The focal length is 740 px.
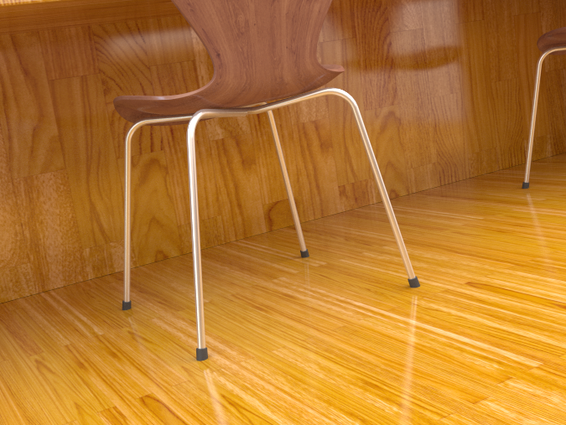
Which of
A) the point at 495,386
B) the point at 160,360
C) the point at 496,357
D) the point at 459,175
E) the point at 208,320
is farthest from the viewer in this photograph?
the point at 459,175

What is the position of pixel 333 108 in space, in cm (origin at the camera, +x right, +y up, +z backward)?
(13, 27, -197)

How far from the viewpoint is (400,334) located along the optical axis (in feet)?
3.56

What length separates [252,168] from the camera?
187 cm

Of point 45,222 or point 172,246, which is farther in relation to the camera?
point 172,246

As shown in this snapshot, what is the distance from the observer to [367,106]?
2.03 m

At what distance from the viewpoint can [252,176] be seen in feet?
6.13

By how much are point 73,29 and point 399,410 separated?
1148 millimetres

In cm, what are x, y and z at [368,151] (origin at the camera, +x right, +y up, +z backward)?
(14, 10, -125)

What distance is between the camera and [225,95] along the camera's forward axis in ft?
3.73

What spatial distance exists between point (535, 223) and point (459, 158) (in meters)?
0.63

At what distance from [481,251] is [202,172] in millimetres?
700

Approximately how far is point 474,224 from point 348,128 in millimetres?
484

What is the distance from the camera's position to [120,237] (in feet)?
5.61

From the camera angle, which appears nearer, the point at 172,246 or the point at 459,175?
the point at 172,246

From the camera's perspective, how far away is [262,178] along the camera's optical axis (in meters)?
1.88

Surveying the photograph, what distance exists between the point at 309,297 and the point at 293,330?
0.16 meters

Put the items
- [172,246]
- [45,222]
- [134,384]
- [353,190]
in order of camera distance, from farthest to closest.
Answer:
[353,190] > [172,246] > [45,222] > [134,384]

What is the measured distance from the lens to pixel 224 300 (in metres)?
1.38

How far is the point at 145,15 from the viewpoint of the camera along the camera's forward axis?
159 cm

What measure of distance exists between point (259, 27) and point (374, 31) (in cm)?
95

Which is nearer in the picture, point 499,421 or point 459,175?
point 499,421

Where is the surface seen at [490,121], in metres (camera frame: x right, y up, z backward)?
(0.62, 0.28, -2.25)
